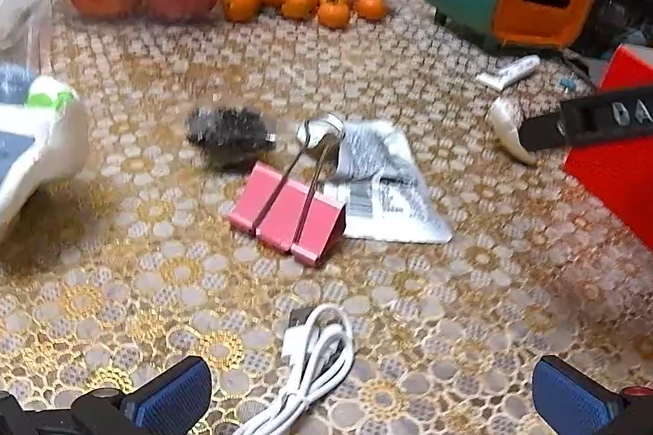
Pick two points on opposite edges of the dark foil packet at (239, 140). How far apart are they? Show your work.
Real span ≈ 4.8 cm
Edges: (187, 140), (275, 140)
Span in the image = 275 − 187 = 88 px
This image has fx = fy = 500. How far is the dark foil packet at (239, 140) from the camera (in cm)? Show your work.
Distance = focal length × real span ÷ span in the image = 500 × 4.8 ÷ 88 = 27.3 cm
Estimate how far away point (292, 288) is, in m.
0.22
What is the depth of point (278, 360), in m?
0.19
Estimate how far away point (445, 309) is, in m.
0.23
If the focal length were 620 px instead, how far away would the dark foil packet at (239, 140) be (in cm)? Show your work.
Distance = focal length × real span ÷ span in the image = 620 × 4.8 ÷ 88 = 33.8 cm
